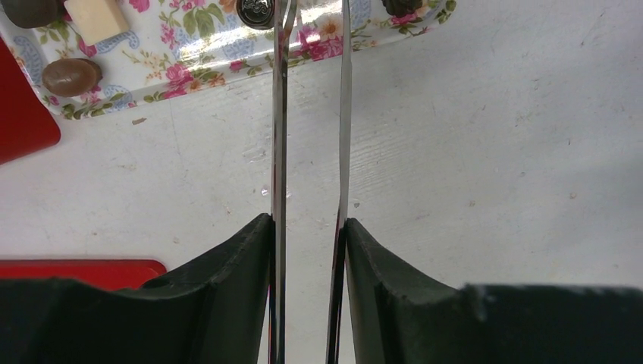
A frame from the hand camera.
From the viewpoint of this photo, the surface at x=234, y=267 is 9 cm away.
Looking at the surface at x=21, y=44 and the surface at x=105, y=262, the one further back is the surface at x=105, y=262.
The distance from the camera to the surface at x=496, y=46 comes out to 22 cm.
The surface at x=105, y=262 lies at a distance from the surface at x=507, y=29 of about 39 cm.
Going straight from the surface at x=234, y=267 to the surface at x=21, y=44 covers 26 cm.
